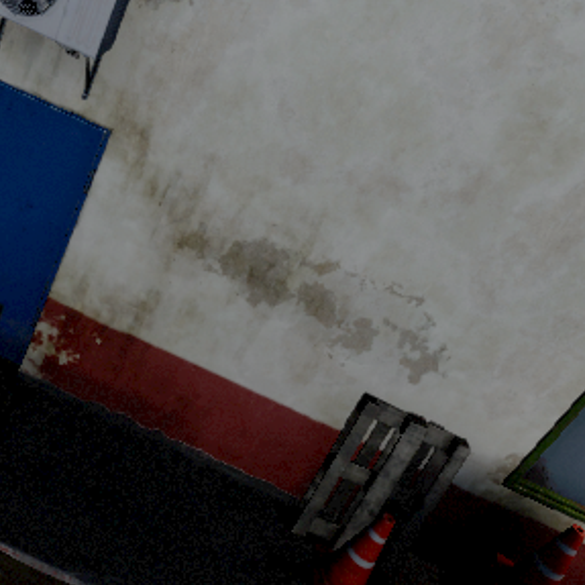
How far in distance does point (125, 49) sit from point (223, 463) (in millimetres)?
3289

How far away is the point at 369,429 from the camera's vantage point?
5.18 m

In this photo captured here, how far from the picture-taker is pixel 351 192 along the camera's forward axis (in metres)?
4.26

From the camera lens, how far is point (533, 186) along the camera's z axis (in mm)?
4242

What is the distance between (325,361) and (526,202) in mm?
1704

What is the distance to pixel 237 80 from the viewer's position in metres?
3.89

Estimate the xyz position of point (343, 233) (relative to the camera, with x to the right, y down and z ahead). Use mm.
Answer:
(303, -412, 4399)

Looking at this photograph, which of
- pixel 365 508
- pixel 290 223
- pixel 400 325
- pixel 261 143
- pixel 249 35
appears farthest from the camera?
pixel 365 508

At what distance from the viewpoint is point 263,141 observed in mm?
4085

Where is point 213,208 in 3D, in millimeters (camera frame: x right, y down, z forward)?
(-548, -573, 4315)

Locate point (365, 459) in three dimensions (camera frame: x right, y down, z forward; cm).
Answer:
(48, 118, 518)

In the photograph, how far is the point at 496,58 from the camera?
385cm

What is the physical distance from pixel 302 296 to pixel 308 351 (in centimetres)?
45

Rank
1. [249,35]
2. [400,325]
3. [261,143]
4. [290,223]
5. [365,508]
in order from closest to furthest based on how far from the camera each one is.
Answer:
[249,35] < [261,143] < [290,223] < [400,325] < [365,508]

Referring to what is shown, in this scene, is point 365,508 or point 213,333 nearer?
point 213,333

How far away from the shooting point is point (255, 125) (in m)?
4.03

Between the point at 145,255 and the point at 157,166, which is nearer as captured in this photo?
the point at 157,166

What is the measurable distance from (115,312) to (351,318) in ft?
5.55

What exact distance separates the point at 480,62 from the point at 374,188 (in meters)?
0.95

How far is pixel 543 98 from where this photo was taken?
3.98m

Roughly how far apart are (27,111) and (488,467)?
4173 mm

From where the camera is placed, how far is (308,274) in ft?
14.9

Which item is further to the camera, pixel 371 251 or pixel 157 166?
pixel 371 251
